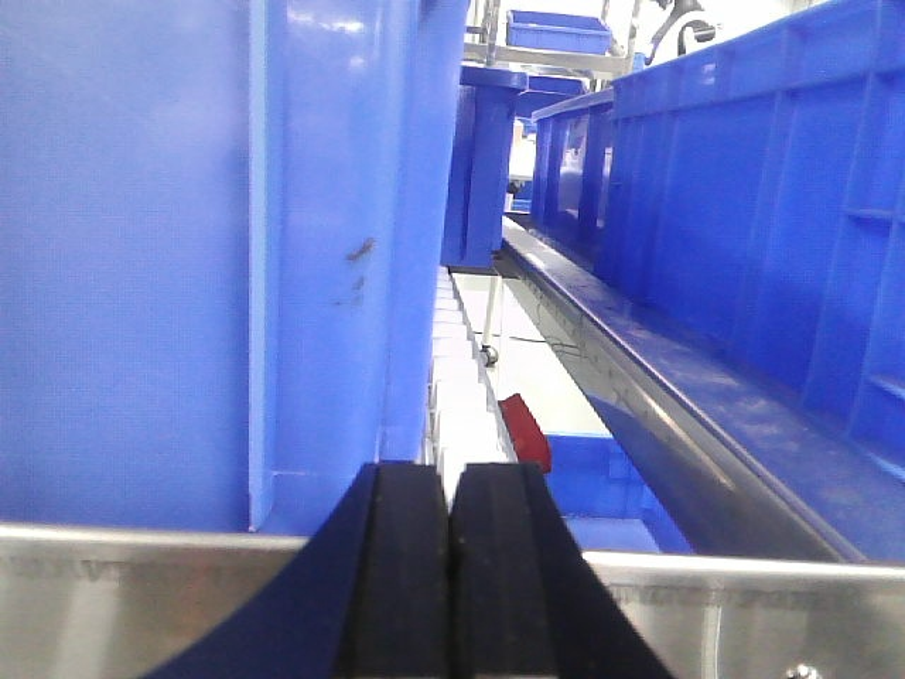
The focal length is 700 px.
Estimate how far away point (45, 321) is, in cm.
17.8
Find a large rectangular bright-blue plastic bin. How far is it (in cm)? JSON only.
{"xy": [755, 215], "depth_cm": 33.6}
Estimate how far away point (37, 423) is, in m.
0.190
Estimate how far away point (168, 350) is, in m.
0.180
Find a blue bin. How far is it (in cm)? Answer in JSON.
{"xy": [488, 91], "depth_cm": 62.6}
